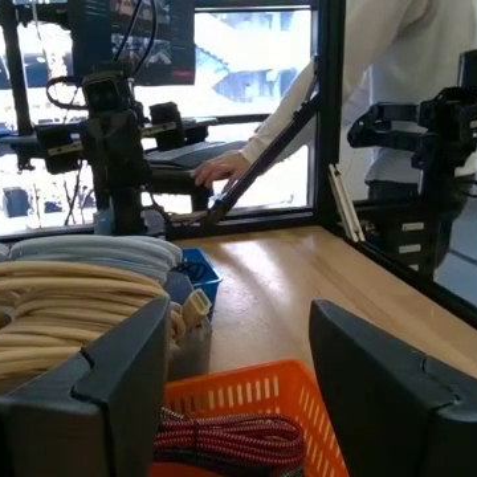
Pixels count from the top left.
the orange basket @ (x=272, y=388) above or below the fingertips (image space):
below
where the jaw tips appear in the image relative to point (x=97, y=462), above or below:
above
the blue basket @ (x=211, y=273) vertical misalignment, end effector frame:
down 0.14 metres
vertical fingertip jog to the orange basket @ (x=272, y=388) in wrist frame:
down 0.15 metres
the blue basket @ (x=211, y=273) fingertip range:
0.37 metres
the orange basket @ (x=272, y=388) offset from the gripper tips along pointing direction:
0.16 metres
